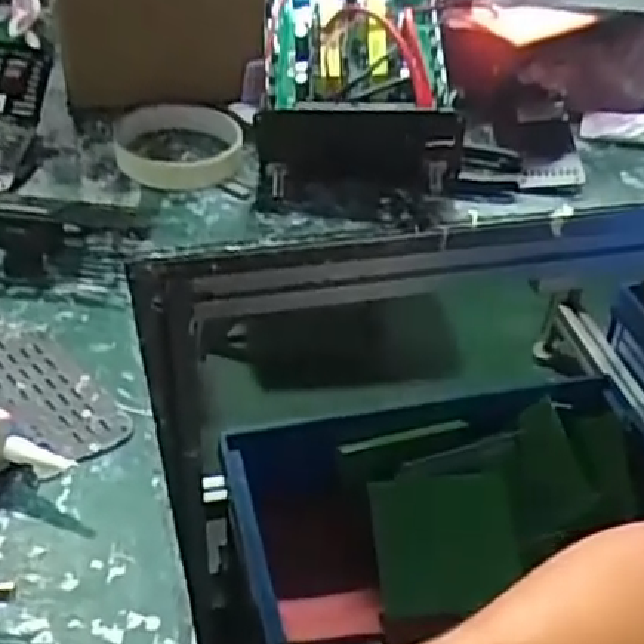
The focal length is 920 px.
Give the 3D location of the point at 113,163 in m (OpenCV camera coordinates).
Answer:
(-0.137, -0.104, 0.624)

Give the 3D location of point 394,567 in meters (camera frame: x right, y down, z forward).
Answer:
(0.082, 0.278, 1.023)

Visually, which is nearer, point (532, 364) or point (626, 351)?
point (626, 351)

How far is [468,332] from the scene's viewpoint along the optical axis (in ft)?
5.174

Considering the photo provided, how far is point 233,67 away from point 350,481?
0.557 metres

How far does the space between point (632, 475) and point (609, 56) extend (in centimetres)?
54.9

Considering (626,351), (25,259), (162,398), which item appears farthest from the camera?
(626,351)

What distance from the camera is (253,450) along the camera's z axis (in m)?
1.084

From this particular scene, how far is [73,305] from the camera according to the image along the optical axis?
20.65 inches

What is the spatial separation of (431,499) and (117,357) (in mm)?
630

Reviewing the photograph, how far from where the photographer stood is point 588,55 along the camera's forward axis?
2.455 feet

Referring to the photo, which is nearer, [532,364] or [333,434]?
[333,434]

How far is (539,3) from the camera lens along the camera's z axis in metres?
0.706

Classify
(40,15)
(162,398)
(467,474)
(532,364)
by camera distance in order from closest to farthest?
(162,398)
(40,15)
(467,474)
(532,364)

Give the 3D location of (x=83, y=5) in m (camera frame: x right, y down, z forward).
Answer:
(-0.148, -0.197, 0.601)

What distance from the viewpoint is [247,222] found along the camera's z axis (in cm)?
58.8

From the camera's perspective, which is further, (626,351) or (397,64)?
(626,351)

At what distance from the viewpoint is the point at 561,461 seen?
1106 millimetres

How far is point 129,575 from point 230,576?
0.884m

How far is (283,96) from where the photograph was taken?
26.38 inches

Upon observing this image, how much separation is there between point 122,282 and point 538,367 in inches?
46.62

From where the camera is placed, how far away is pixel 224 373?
1.416 meters

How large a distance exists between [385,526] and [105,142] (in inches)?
22.54
